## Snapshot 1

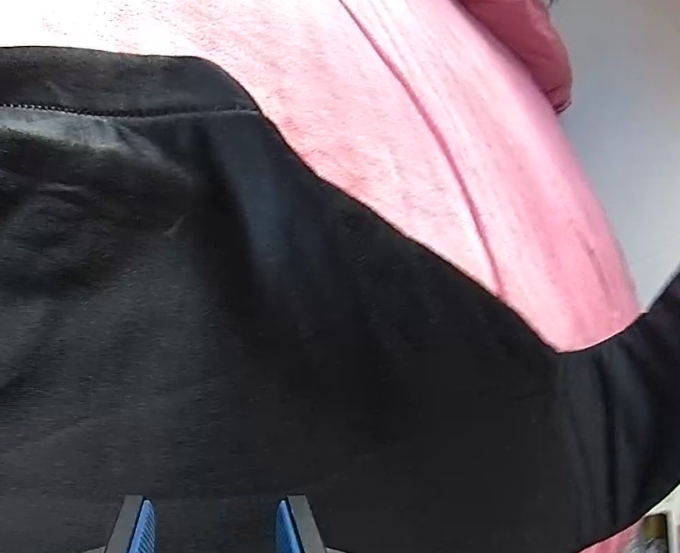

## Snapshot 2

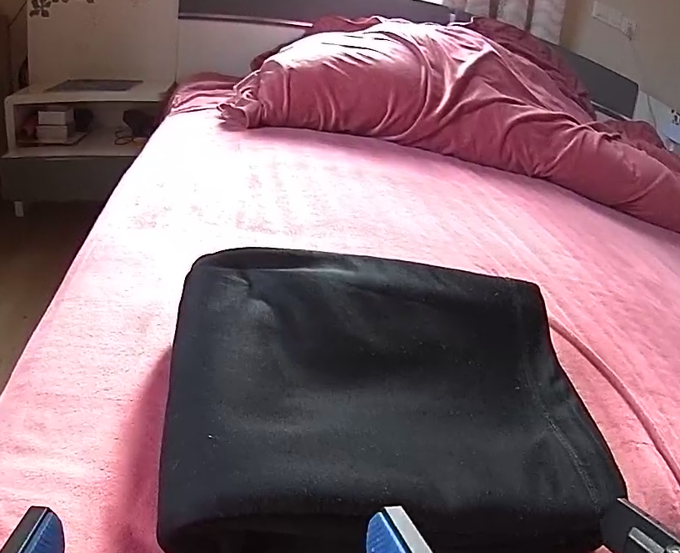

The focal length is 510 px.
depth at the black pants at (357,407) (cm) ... 28.2
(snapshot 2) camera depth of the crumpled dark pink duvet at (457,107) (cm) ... 115.4
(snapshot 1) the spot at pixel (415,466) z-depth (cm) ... 23.6
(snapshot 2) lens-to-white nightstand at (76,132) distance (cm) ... 155.6
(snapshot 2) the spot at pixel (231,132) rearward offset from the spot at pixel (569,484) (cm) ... 76.7
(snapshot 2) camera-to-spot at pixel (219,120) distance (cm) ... 111.7
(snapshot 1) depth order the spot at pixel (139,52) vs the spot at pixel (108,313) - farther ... spot at pixel (139,52)
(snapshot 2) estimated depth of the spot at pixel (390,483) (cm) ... 22.9
